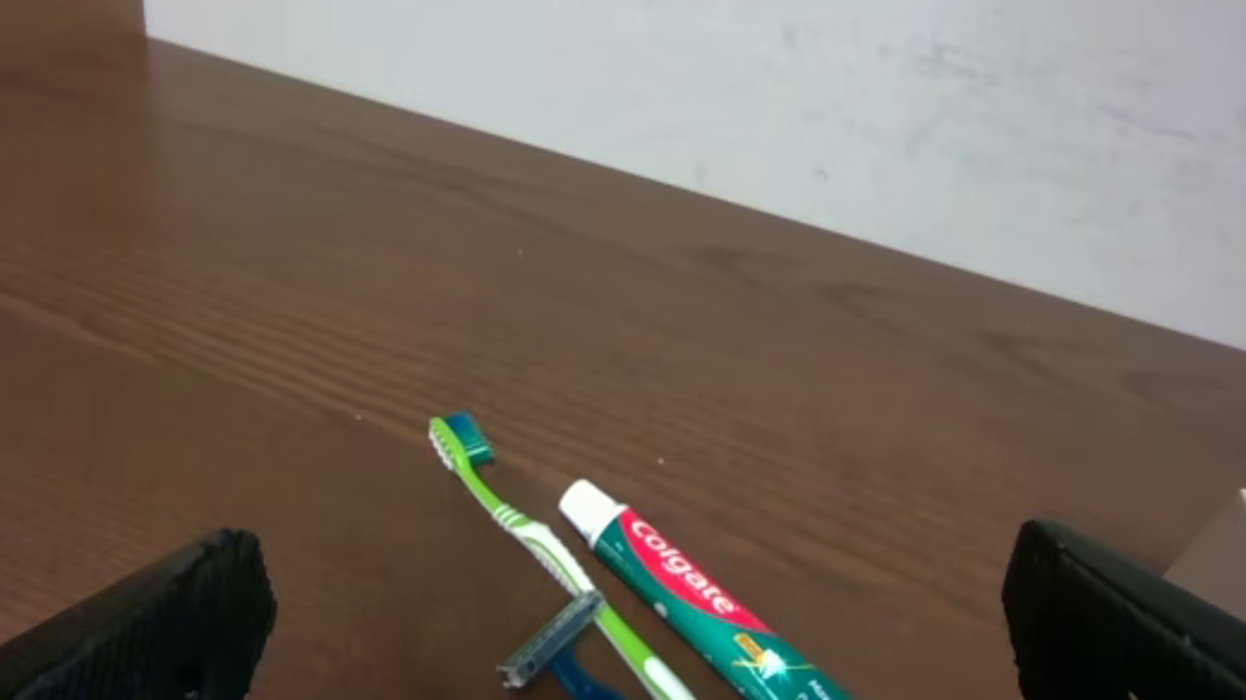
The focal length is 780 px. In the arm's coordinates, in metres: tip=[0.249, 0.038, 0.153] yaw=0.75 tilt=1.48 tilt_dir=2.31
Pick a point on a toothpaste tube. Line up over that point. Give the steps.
Toothpaste tube: pixel (700, 600)
Where the gripper would land: below the picture
Gap right in the picture ~ 0.062 m
Gap up in the picture ~ 0.114 m
Picture right, in the arm's axes = (cos(yaw), sin(yaw)) = (cos(0.75), sin(0.75)) = (0.732, 0.682)
Picture up, in the arm's axes = (-sin(yaw), cos(yaw)) = (-0.682, 0.732)
Move = gap right * picture right + gap up * picture up = 0.062 * (0.732, 0.682) + 0.114 * (-0.682, 0.732) = (-0.032, 0.126) m
New position = tip + move = (0.249, 0.038) + (-0.032, 0.126) = (0.217, 0.164) m
Distance to move = sqrt((-0.032)**2 + 0.126**2) = 0.130 m
Already lined up (within 0.02 m)? 0.130 >= 0.02, so no
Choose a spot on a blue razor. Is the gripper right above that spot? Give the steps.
Blue razor: pixel (561, 643)
Where the gripper would land: below the picture
Gap right in the picture ~ 0.016 m
Gap up in the picture ~ 0.095 m
Picture right, in the arm's axes = (cos(yaw), sin(yaw)) = (cos(0.75), sin(0.75)) = (0.732, 0.682)
Picture up, in the arm's axes = (-sin(yaw), cos(yaw)) = (-0.682, 0.732)
Move = gap right * picture right + gap up * picture up = 0.016 * (0.732, 0.682) + 0.095 * (-0.682, 0.732) = (-0.053, 0.080) m
New position = tip + move = (0.249, 0.038) + (-0.053, 0.080) = (0.196, 0.118) m
Distance to move = sqrt((-0.053)**2 + 0.080**2) = 0.096 m
Lined up (within 0.02 m)? 0.096 >= 0.02, so no
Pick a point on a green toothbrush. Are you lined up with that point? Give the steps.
Green toothbrush: pixel (525, 535)
Where the gripper would land: below the picture
Gap right in the picture ~ -0.001 m
Gap up in the picture ~ 0.140 m
Picture right, in the arm's axes = (cos(yaw), sin(yaw)) = (cos(0.75), sin(0.75)) = (0.732, 0.682)
Picture up, in the arm's axes = (-sin(yaw), cos(yaw)) = (-0.682, 0.732)
Move = gap right * picture right + gap up * picture up = -0.001 * (0.732, 0.682) + 0.140 * (-0.682, 0.732) = (-0.096, 0.102) m
New position = tip + move = (0.249, 0.038) + (-0.096, 0.102) = (0.153, 0.140) m
Distance to move = sqrt((-0.096)**2 + 0.102**2) = 0.140 m
Lined up (within 0.02 m)? 0.140 >= 0.02, so no
